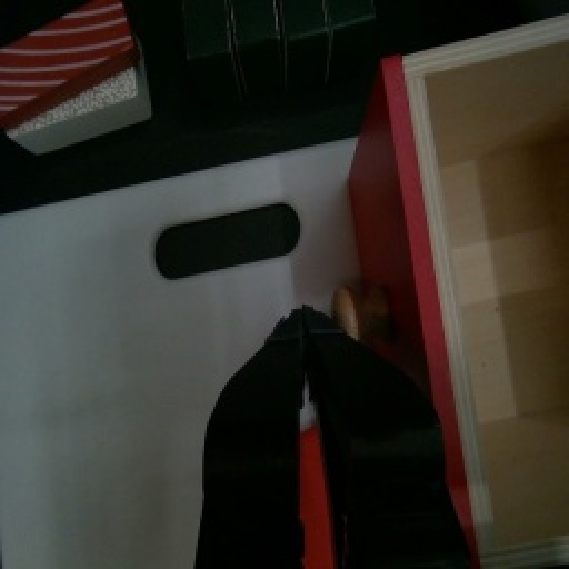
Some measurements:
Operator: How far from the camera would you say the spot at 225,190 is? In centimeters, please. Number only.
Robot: 22.4
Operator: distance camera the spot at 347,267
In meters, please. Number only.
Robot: 0.217
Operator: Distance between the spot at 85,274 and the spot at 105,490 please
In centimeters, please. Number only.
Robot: 10.2
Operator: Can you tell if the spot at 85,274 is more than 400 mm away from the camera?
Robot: no
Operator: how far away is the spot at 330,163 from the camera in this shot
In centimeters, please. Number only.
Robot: 22.2
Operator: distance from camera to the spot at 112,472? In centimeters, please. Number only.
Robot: 21.2
